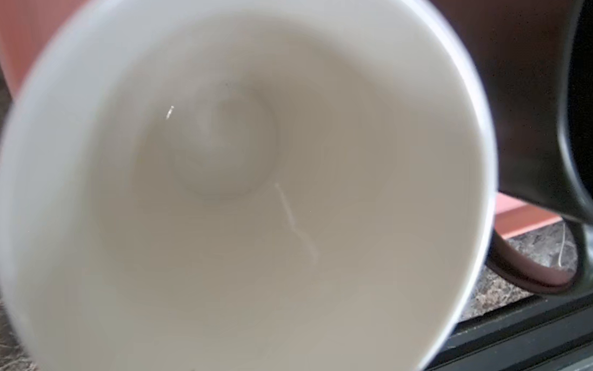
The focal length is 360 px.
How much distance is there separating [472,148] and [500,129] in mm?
32

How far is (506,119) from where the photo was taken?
0.289ft

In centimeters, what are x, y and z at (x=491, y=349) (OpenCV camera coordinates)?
(12.2, 9.6, 23.5)

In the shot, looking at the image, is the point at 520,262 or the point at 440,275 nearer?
the point at 440,275

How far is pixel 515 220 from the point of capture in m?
0.202

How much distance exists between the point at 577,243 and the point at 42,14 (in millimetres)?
191

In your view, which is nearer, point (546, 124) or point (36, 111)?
point (36, 111)

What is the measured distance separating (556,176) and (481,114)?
1.37 inches

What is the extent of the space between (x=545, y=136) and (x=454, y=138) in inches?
1.07

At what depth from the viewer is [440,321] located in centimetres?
7.2

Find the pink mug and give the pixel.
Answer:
(242,200)

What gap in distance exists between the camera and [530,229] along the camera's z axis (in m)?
0.204

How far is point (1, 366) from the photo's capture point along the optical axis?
0.501ft

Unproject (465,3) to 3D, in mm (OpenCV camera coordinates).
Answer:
(46, -46, 100)

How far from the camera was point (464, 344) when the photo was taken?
0.228 m

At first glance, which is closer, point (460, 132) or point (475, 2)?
point (460, 132)

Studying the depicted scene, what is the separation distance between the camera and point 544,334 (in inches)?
9.72

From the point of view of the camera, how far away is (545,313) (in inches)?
9.60
